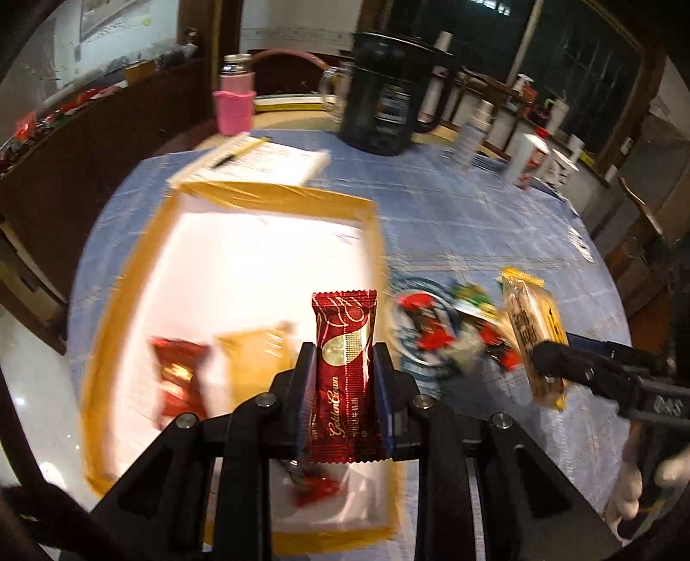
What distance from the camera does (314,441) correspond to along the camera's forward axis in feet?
0.320

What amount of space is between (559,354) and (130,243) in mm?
409

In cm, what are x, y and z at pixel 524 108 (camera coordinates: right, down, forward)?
(104.0, -100.7, 99.3)

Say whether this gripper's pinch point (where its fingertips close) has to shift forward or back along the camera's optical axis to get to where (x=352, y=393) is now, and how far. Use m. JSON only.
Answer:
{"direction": "back", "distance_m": 0.024}

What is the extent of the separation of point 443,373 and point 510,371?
9.2 centimetres

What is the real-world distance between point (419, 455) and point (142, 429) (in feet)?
0.682

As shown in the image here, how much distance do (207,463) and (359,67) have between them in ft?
1.709

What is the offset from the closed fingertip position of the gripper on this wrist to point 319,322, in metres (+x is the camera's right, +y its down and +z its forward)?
(-0.011, -0.017, -0.004)

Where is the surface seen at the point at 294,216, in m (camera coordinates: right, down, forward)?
(-0.055, -0.078, 0.294)

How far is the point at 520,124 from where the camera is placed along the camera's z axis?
105.8cm

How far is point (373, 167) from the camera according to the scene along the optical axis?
41.7cm

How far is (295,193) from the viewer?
0.899ft

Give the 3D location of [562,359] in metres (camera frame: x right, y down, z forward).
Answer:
(0.117, 0.040, 0.101)

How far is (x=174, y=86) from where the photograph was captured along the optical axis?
0.834 meters

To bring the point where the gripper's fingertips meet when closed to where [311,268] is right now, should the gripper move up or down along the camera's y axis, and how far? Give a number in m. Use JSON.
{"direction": "up", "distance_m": 0.051}

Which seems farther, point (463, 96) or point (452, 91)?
point (463, 96)

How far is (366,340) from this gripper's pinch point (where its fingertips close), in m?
0.018

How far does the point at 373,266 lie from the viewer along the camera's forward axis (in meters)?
0.255

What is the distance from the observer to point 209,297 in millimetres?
222

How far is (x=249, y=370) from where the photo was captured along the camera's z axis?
0.168 metres

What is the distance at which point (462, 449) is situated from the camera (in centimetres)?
5.6

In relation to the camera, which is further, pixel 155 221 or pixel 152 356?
pixel 155 221

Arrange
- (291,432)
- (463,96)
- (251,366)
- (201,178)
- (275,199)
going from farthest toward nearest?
(463,96) → (201,178) → (275,199) → (251,366) → (291,432)

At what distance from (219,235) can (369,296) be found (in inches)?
8.17

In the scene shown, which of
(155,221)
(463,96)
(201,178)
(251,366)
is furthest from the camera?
(463,96)

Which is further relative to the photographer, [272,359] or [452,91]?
[452,91]

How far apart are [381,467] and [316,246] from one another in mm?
220
